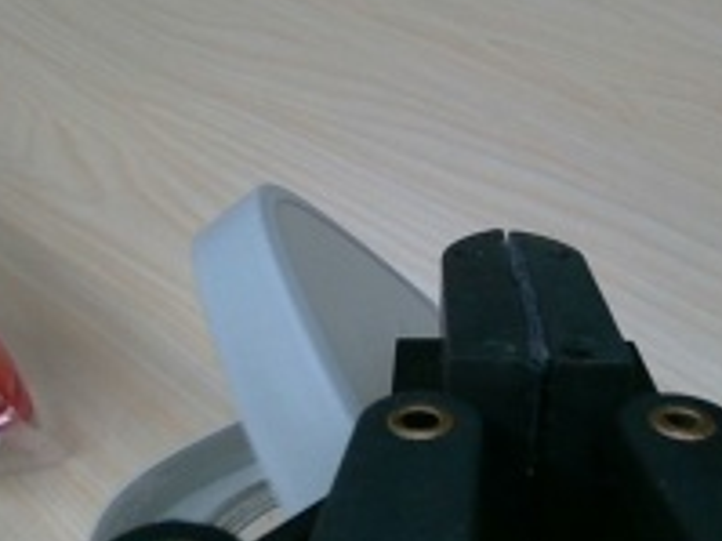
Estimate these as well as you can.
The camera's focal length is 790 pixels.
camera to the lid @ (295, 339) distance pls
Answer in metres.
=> 0.104 m or so.
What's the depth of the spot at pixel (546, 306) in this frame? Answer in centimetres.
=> Somewhere near 9.1 cm.
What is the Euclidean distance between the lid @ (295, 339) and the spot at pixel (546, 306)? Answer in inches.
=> I get 1.3 in.
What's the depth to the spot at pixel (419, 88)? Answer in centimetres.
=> About 38.7 cm.
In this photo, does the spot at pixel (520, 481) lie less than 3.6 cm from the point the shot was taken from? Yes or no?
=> no
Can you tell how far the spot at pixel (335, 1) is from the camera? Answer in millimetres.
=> The camera is 443 mm from the spot at pixel (335, 1).
